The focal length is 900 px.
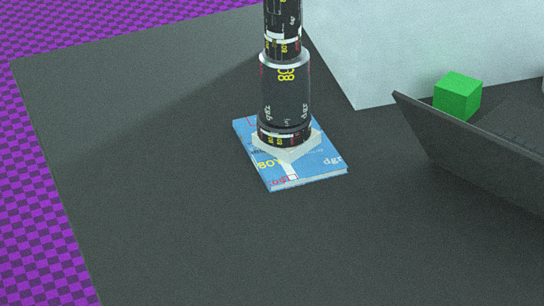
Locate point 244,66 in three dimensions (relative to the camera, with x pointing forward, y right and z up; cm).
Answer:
(162.9, -5.0, 15.7)

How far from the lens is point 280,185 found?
1342 millimetres

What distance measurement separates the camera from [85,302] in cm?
214.0

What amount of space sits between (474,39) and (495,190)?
30.1cm

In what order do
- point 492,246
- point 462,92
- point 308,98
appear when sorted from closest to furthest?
point 492,246
point 308,98
point 462,92

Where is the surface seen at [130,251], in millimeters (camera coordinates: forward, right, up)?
(1247, -197, -137)

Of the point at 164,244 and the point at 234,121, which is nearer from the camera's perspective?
the point at 164,244

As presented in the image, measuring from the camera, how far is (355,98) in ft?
4.90

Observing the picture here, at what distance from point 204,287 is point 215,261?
4.9cm

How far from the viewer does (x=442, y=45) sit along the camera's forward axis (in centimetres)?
147.7

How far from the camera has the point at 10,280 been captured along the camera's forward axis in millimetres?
2206

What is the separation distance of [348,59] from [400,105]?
272 millimetres

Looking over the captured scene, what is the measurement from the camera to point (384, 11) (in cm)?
140.7

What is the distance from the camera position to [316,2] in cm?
161.4

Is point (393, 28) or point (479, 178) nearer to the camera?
point (479, 178)

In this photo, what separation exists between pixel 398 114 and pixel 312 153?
0.622 feet

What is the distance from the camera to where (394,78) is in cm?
148.9

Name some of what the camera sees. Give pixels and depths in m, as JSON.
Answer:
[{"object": "can", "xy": [285, 90], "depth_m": 1.309}, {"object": "block", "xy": [458, 95], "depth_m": 1.446}]
